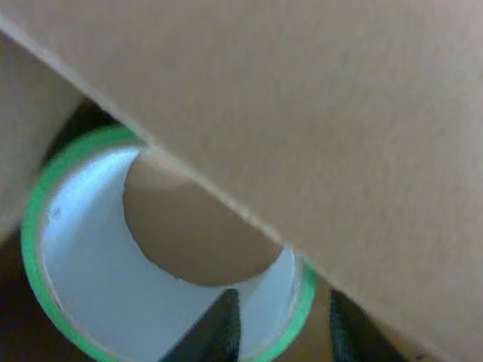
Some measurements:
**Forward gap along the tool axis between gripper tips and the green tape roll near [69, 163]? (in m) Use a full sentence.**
The approach-axis offset between the TCP and the green tape roll near [69, 163] is 0.021 m.

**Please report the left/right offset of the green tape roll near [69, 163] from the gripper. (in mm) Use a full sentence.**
The lateral offset of the green tape roll near [69, 163] from the gripper fingertips is 65 mm to the left.

